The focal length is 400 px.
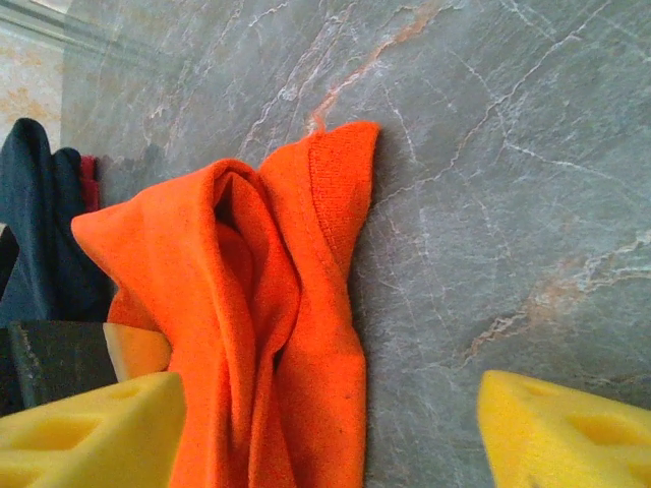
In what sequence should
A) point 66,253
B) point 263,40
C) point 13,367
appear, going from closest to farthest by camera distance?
point 13,367
point 263,40
point 66,253

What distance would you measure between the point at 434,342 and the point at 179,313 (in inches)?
4.51

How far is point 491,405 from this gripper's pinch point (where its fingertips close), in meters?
0.04

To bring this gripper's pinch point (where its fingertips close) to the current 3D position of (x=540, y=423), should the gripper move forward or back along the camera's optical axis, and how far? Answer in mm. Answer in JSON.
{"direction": "back", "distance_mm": 26}

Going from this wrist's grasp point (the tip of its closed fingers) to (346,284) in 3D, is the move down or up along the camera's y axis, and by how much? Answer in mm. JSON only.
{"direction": "up", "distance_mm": 20}

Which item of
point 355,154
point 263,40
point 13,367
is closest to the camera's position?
point 355,154

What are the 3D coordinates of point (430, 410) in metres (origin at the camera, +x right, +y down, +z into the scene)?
(0.032, 0.053, 0.124)

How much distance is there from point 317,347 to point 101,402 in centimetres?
8.0

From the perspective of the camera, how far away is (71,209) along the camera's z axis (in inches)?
13.48

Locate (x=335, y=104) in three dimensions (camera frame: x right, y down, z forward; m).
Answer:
(0.002, -0.055, 0.160)

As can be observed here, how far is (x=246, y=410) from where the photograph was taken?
137 millimetres

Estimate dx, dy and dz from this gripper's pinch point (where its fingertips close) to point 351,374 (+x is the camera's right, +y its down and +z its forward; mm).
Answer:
(7, 12, 47)

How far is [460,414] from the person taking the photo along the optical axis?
0.12 metres

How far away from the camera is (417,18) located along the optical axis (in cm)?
13.5

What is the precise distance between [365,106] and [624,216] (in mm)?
91

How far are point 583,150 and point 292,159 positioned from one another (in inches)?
3.55

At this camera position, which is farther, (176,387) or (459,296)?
(459,296)

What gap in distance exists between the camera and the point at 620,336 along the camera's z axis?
0.301 feet

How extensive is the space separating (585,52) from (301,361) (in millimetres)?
128

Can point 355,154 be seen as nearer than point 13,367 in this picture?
Yes

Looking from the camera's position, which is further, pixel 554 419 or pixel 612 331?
pixel 612 331

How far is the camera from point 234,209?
0.16 meters

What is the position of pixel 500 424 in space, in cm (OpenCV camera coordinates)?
(3.6, 3.9, 8.3)

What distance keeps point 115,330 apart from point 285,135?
0.12 meters

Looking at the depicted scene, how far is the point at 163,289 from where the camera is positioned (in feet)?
0.59

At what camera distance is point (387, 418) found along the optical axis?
0.14 meters

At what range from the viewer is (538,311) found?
104 mm
